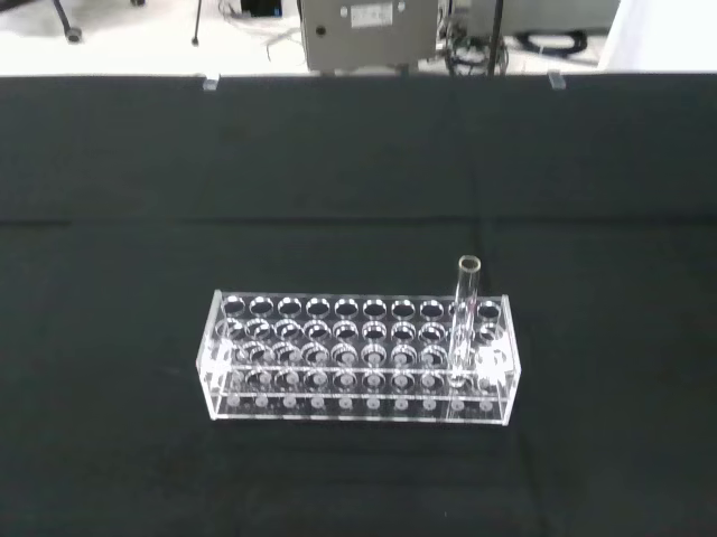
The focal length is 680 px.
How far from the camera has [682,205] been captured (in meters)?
0.782

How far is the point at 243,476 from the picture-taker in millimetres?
536

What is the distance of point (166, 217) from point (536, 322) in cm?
41.4

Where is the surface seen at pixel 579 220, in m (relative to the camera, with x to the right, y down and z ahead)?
(0.242, -0.054, 0.762)

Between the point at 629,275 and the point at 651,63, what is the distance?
1198mm

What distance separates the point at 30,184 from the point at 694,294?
0.737 metres

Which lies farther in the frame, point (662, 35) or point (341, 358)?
point (662, 35)

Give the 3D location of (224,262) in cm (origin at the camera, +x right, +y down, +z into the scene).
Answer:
(-14.2, -0.8, 71.2)

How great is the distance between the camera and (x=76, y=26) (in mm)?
2649

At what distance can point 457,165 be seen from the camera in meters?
0.840

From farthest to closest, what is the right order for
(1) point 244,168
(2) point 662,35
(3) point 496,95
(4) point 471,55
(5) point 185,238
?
1. (4) point 471,55
2. (2) point 662,35
3. (3) point 496,95
4. (1) point 244,168
5. (5) point 185,238

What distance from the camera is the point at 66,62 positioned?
2438mm

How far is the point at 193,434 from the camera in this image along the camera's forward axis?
0.563 metres

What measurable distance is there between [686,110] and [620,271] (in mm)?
360

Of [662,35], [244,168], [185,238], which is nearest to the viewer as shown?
[185,238]

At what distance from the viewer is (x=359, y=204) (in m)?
0.783

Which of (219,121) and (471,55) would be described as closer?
(219,121)

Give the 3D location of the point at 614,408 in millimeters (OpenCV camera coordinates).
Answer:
(213, 118, 582)

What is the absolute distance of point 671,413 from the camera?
0.579m

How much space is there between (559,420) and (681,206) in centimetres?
34.8

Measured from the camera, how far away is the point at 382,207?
78.0 cm

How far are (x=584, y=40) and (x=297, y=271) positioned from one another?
6.973 ft

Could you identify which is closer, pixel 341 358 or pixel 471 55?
pixel 341 358
